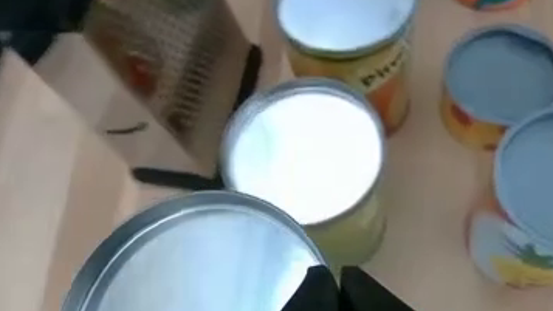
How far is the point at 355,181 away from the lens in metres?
0.199

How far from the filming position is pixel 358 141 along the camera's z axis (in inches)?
8.09

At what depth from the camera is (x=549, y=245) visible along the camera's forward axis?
19.0 centimetres

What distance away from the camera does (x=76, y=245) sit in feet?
1.213

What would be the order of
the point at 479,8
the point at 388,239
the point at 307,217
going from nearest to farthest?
the point at 307,217 < the point at 388,239 < the point at 479,8

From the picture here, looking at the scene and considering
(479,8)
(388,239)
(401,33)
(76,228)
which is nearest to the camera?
(401,33)

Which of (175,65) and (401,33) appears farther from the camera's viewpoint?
(175,65)

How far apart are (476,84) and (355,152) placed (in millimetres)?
119

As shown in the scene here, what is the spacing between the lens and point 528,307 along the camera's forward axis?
0.253 meters

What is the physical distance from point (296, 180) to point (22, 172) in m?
0.294

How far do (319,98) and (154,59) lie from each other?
0.357ft

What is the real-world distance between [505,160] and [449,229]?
0.265 feet

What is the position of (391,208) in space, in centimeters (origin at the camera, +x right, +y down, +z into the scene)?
(6.7, 3.1, 29.0)

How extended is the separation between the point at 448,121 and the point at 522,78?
46mm

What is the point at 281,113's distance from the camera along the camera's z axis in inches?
8.60

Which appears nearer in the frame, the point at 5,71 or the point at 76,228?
the point at 76,228

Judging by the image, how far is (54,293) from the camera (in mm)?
357

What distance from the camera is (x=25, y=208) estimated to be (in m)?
0.393

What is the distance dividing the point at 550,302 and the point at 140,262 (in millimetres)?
219

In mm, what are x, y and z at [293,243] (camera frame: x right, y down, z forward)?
(5, 24, 132)

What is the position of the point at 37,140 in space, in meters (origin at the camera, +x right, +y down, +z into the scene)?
(-0.197, -0.012, 0.419)

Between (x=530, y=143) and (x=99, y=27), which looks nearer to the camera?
(x=530, y=143)

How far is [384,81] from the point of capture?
0.824ft
